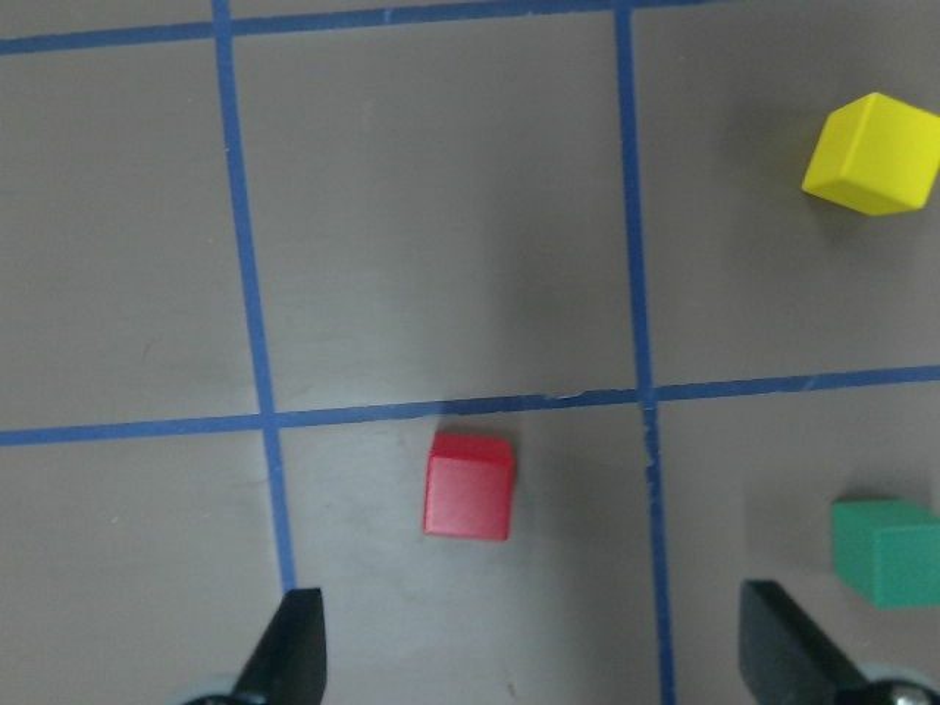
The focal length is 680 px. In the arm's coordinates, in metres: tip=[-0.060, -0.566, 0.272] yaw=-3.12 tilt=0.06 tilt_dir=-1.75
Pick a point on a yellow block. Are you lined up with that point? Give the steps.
Yellow block: at (876, 157)
Spot straight below the gripper: (492, 424)
Offset right in the picture ≈ 0.208 m
Offset up in the picture ≈ 0.149 m
Picture right, in the arm's axes = (cos(yaw), sin(yaw)) = (cos(-3.12), sin(-3.12)) = (-1.000, -0.022)
Picture up, in the arm's axes = (-sin(yaw), cos(yaw)) = (0.022, -1.000)
Move = offset right × picture right + offset up × picture up = 0.208 × (-1.000, -0.022) + 0.149 × (0.022, -1.000) = (-0.205, -0.154) m
Target = tip + move = (-0.060, -0.566) + (-0.205, -0.154) = (-0.265, -0.720) m
Length of the move = √((-0.205)² + (-0.154)²) = 0.256 m
Lined up (within 0.02 m)? 0.256 ≥ 0.02, so no
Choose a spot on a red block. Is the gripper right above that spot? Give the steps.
Red block: at (472, 469)
Spot straight below the gripper: (492, 424)
Offset right in the picture ≈ -0.013 m
Offset up in the picture ≈ -0.017 m
Picture right, in the arm's axes = (cos(yaw), sin(yaw)) = (cos(-3.12), sin(-3.12)) = (-1.000, -0.022)
Picture up, in the arm's axes = (-sin(yaw), cos(yaw)) = (0.022, -1.000)
Move = offset right × picture right + offset up × picture up = -0.013 × (-1.000, -0.022) + (-0.017) × (0.022, -1.000) = (0.013, 0.017) m
Target = tip + move = (-0.060, -0.566) + (0.013, 0.017) = (-0.047, -0.549) m
Length of the move = √(0.013² + 0.017²) = 0.021 m
Lined up (within 0.02 m)? 0.021 ≥ 0.02, so no
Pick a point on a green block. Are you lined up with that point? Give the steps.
Green block: at (886, 542)
Spot straight below the gripper: (492, 424)
Offset right in the picture ≈ 0.222 m
Offset up in the picture ≈ -0.066 m
Picture right, in the arm's axes = (cos(yaw), sin(yaw)) = (cos(-3.12), sin(-3.12)) = (-1.000, -0.022)
Picture up, in the arm's axes = (-sin(yaw), cos(yaw)) = (0.022, -1.000)
Move = offset right × picture right + offset up × picture up = 0.222 × (-1.000, -0.022) + (-0.066) × (0.022, -1.000) = (-0.223, 0.061) m
Target = tip + move = (-0.060, -0.566) + (-0.223, 0.061) = (-0.283, -0.505) m
Length of the move = √((-0.223)² + 0.061²) = 0.231 m
Lined up (within 0.02 m)? 0.231 ≥ 0.02, so no
